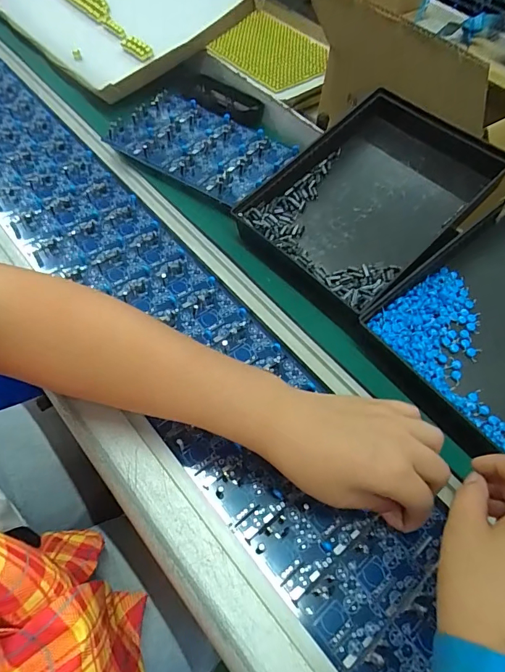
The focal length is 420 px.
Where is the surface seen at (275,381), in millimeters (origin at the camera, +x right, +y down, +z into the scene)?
(16, 32, 292)

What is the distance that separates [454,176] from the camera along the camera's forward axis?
43.7 cm

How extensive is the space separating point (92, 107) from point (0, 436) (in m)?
0.415

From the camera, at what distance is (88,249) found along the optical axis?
1.436ft

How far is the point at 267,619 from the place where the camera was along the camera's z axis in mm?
260

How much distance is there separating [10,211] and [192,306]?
0.748ft

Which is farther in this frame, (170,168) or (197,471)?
(170,168)

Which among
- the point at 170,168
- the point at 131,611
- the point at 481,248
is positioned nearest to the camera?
the point at 131,611

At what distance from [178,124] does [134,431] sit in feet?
1.223

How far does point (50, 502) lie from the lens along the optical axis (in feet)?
1.513

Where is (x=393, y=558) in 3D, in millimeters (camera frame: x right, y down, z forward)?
(102, 161, 296)

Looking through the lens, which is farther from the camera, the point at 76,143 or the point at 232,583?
the point at 76,143

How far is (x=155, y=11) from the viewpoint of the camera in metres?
0.739

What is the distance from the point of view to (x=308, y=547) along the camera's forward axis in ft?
0.972

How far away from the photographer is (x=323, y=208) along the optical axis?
17.57 inches

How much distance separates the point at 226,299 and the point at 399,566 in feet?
0.886

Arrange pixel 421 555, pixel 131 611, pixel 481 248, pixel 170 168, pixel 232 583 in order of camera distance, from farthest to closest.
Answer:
pixel 170 168 > pixel 481 248 > pixel 131 611 > pixel 421 555 > pixel 232 583

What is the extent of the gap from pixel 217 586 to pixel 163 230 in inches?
13.51

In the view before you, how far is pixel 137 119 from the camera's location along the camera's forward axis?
510 mm

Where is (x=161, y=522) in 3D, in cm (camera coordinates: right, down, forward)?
(-6.3, 13.0, 28.7)

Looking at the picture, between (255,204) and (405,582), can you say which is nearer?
(405,582)

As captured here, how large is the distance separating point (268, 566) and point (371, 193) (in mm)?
365

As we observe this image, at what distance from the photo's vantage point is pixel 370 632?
0.269 meters
